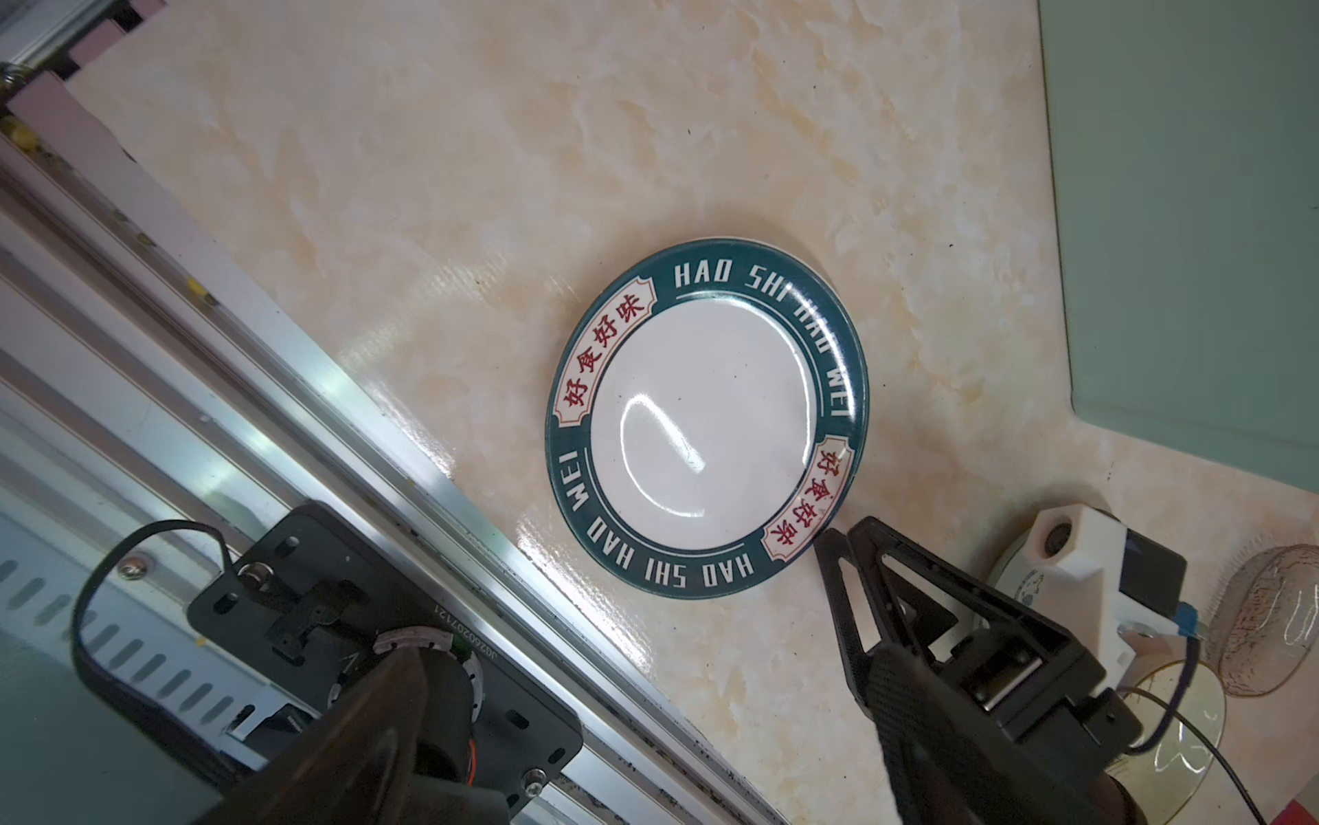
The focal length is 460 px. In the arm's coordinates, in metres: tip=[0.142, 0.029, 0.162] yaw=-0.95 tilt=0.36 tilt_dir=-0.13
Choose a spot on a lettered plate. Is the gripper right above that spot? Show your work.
Lettered plate: pixel (707, 416)
Spot straight below the gripper: (573, 450)
Error right in the image: about 0.076 m
Error up in the image: about 0.010 m
Image right, in the arm's axes = (cos(yaw), sin(yaw)) = (cos(-0.95), sin(-0.95)) = (0.582, -0.813)
Image up, in the arm's axes = (-sin(yaw), cos(yaw)) = (0.813, 0.582)
Move = error right * image right + error up * image up = 0.076 * (0.582, -0.813) + 0.010 * (0.813, 0.582) = (0.052, -0.056) m
Target = tip + move = (0.142, 0.029) + (0.052, -0.056) = (0.194, -0.027) m
Length of the move = sqrt(0.052^2 + (-0.056)^2) = 0.076 m
Lined up (within 0.02 m)? 0.076 >= 0.02, so no
